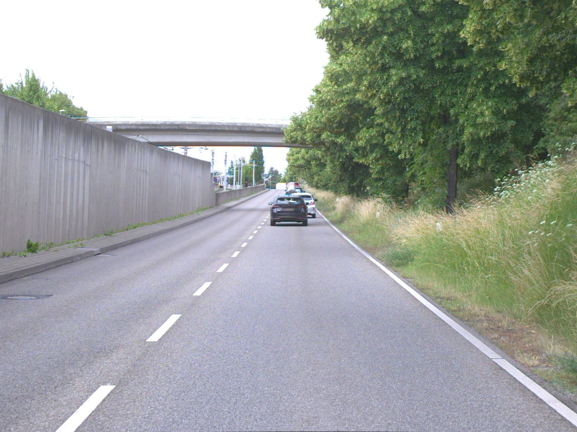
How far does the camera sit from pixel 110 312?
52.9 feet

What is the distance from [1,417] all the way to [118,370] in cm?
225

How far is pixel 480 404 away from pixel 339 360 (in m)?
2.50

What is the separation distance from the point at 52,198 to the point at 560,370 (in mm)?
19999

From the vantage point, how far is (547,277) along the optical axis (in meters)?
14.1

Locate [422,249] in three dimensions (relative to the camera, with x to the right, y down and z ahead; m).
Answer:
(2.81, 0.69, 25.80)

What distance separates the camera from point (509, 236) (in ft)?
63.6

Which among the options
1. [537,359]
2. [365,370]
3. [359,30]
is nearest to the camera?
[365,370]

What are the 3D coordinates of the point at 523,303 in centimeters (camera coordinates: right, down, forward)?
(313, 116, 1644)

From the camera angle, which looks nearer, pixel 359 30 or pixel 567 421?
pixel 567 421

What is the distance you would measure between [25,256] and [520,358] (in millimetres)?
16268

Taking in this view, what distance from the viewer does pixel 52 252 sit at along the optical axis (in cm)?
2808

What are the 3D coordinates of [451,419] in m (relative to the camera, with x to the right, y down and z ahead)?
(1.14, 1.42, 8.64)

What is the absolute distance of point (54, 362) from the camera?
448 inches

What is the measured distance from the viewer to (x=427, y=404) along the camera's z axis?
9253mm

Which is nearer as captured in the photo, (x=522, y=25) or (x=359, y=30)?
(x=522, y=25)

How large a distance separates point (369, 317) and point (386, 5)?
1711 cm

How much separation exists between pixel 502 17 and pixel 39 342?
603 cm

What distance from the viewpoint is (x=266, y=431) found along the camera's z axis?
8.18m

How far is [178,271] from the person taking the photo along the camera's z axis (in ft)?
81.6

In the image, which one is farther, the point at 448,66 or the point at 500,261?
the point at 448,66

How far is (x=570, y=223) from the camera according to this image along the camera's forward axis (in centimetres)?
1833

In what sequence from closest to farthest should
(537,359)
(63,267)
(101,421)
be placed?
(101,421), (537,359), (63,267)
